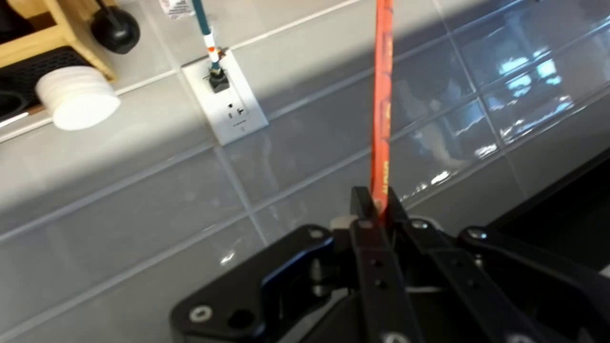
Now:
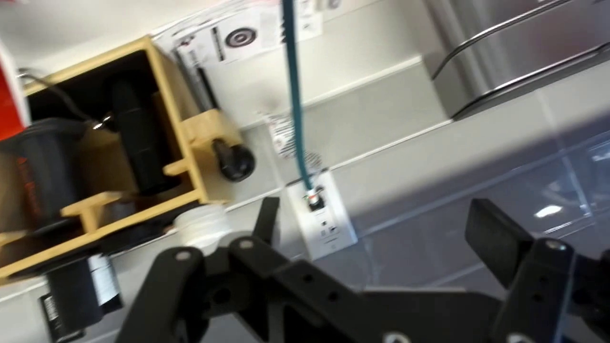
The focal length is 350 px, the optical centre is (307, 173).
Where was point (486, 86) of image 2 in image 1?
out of view
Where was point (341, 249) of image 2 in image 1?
[251, 132]
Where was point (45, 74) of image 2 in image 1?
out of view
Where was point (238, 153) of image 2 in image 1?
[116, 14]
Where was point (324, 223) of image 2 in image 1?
[230, 105]
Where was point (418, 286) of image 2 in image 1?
[332, 165]
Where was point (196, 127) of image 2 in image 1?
out of view
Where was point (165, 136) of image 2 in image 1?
out of view
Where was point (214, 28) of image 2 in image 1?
out of view
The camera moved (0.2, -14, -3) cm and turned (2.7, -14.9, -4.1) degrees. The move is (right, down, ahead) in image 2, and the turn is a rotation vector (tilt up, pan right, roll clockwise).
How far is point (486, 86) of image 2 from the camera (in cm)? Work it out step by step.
In image 1: out of view, so can't triangulate
Depth by eye: about 29.4 cm
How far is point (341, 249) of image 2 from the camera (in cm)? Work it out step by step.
In image 1: (251, 132)
Lens distortion: small
Corrected for the turn = (251, 132) rotated by (-2.7, 14.9, 4.1) degrees = (345, 148)
Disparity in y = 148 - 249 = -101 px
Pixels from centre = 148 - 173 = -25 px
Depth = (focal length * move down - pixels from centre * move ahead) / disparity = (350 * (-14) - (-25) * (-3)) / (-101) = (-4900 - 75) / (-101) = -4975 / (-101) = 49.3 cm
